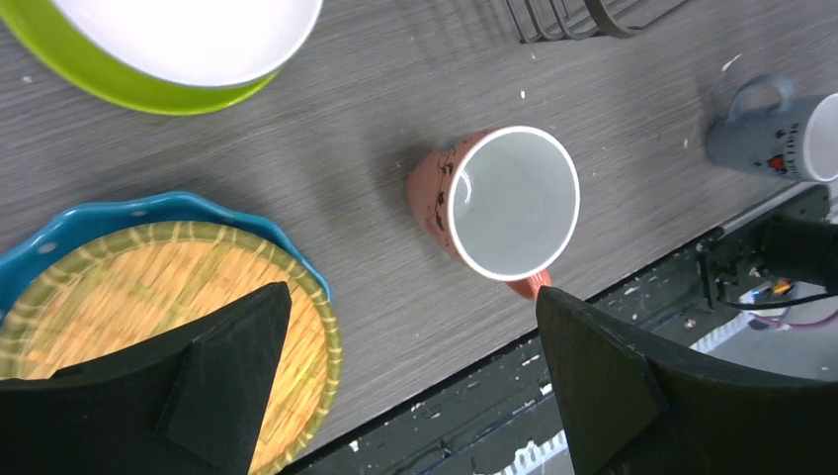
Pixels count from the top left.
Input: camera to the lime-green plate located at x=39, y=25 distance pls
No need to be exact. Reply in plain English.
Output: The distance between the camera and the lime-green plate located at x=39, y=25 comes out to 21 cm.
Input: camera to the blue plate located at x=88, y=222 distance pls
No need to be exact. Reply in plain English.
Output: The distance between the camera and the blue plate located at x=88, y=222 comes out to 22 cm.
Input: camera to the white bowl located at x=202, y=44 distance pls
No need to be exact. Reply in plain English.
Output: The distance between the camera and the white bowl located at x=202, y=44 comes out to 19 cm.
Input: camera to the pink mug located at x=493, y=188 distance pls
No need to be exact. Reply in plain English.
Output: The distance between the camera and the pink mug located at x=493, y=188 comes out to 28 cm.
Input: Which way is the lime-green plate located at x=39, y=25, left or right of the gripper jaws? Reply in plain English.
Output: The side of the gripper that the lime-green plate located at x=39, y=25 is on is the left.
Input: Does the end effector need a leftward or rightward shift to align with the blue plate located at x=88, y=222? Reply in plain English.
Output: Relative to the gripper, the blue plate located at x=88, y=222 is on the left.
